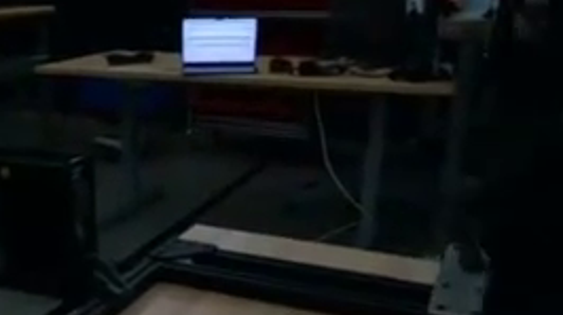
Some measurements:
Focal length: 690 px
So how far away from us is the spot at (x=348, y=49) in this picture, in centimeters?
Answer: Maybe 306.5 cm.
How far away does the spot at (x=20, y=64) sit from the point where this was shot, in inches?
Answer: About 143.3 in.
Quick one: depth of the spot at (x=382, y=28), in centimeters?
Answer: I'd estimate 293.9 cm.
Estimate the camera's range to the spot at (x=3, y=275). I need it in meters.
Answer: Depth: 2.483 m.
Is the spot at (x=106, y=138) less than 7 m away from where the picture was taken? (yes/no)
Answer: Yes
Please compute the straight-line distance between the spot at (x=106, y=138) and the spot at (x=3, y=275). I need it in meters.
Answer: Best guess: 1.451 m.
